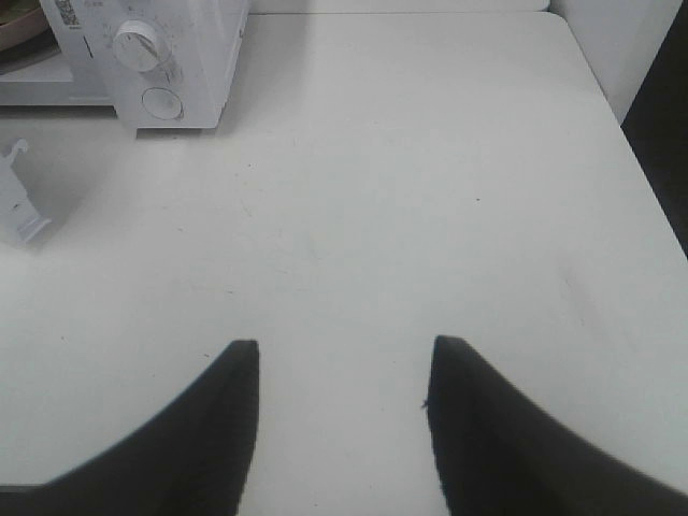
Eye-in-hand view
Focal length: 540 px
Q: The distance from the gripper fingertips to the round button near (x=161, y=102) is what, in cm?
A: 44.1
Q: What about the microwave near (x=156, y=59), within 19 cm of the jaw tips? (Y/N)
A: N
